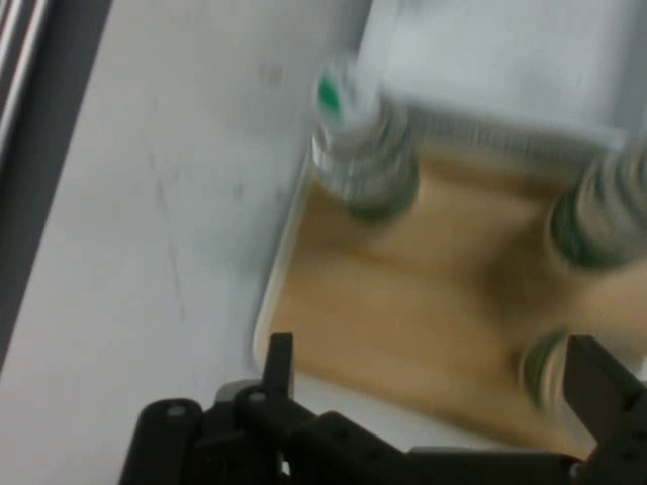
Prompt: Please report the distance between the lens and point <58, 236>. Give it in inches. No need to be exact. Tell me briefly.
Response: The camera is 20 inches from point <58, 236>.

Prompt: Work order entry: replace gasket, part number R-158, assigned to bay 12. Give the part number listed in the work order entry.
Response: R-158

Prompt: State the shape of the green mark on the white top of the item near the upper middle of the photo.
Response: Roughly oval

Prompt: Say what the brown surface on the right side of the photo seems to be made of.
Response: It seems to be made of wood.

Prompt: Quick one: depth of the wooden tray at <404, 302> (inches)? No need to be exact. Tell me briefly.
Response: Roughly 17 inches from the viewpoint.

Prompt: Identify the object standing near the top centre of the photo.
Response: It looks like a clear bottle with a white cap.

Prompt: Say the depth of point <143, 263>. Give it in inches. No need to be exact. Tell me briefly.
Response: Point <143, 263> sits about 19 inches away.

